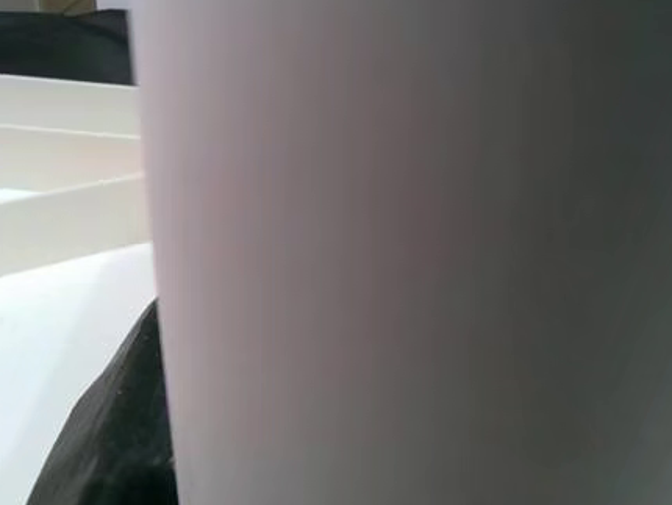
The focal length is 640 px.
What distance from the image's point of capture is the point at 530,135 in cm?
4.4

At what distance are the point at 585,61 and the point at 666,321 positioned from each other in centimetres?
2.3

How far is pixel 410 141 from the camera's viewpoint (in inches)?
1.76

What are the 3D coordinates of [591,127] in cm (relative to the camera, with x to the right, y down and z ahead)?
(1.7, -0.9, 4.3)

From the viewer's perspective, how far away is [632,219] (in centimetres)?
4.7

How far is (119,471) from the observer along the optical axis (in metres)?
0.06

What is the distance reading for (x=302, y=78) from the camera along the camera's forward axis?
0.04m

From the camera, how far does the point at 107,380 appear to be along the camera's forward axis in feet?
0.22

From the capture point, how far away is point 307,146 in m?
0.05

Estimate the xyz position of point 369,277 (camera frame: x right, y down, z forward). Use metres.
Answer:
(0.003, 0.002, 0.050)

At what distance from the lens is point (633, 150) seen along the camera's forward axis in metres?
0.04

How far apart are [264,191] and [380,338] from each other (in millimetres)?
15

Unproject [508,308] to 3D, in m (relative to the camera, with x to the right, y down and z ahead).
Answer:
(0.013, 0.004, 0.049)

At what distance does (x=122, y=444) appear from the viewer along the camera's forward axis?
0.196ft

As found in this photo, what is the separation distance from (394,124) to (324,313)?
0.055 feet

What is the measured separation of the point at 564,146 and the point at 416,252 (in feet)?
0.04

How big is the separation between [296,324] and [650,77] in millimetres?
32
